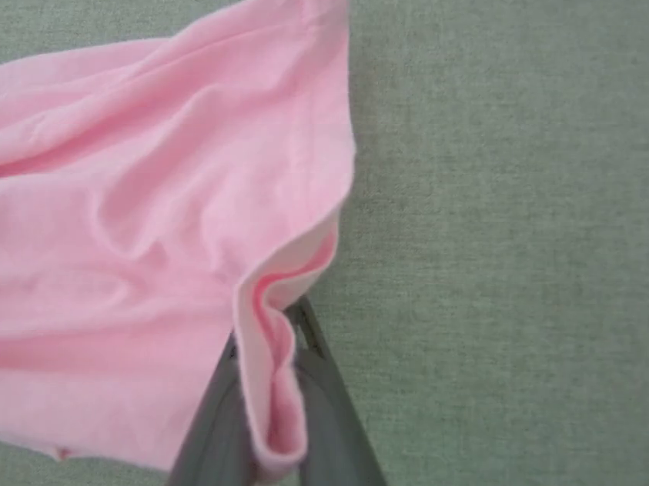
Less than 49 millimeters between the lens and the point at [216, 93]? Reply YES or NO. NO
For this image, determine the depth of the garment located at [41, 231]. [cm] Approx. 11.5 centimeters
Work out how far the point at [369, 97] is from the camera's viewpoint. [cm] Approx. 15.1 centimeters
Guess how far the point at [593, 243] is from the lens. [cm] Approx. 13.8 centimeters
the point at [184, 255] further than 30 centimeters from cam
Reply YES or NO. NO
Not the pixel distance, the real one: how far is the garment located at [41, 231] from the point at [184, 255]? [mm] Approx. 51 millimeters
